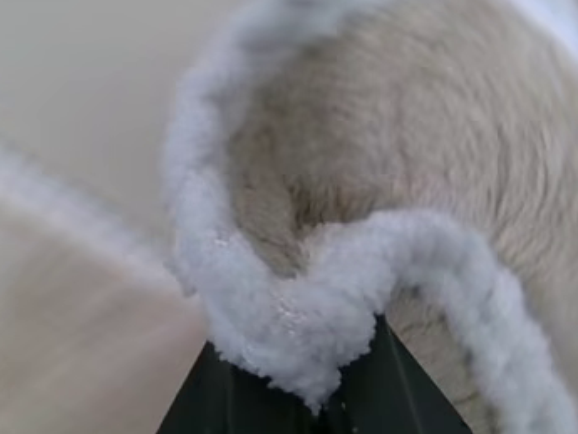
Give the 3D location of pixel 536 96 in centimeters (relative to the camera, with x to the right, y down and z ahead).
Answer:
(3.8, -1.8, 10.7)

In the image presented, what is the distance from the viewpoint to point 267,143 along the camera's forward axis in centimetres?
9.8

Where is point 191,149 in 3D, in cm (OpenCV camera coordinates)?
(-1.2, -0.9, 8.5)

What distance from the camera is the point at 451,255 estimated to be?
8.7cm

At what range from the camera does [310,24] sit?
0.094 m

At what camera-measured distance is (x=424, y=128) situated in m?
0.108

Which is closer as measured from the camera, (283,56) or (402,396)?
(402,396)

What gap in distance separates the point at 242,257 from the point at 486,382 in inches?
1.51

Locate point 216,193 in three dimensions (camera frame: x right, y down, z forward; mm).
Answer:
(-9, -3, 79)

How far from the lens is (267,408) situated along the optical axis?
6.5 centimetres

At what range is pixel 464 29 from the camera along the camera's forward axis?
10.1 centimetres

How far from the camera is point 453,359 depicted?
0.090 metres

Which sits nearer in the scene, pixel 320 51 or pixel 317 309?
pixel 317 309

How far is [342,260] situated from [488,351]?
0.084ft

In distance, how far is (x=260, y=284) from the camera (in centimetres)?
7.1

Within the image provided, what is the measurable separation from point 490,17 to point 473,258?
0.122 ft

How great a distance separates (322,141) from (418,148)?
1.6cm

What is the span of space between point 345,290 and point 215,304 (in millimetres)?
14

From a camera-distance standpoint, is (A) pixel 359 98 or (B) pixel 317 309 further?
(A) pixel 359 98

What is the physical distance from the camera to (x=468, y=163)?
0.109m
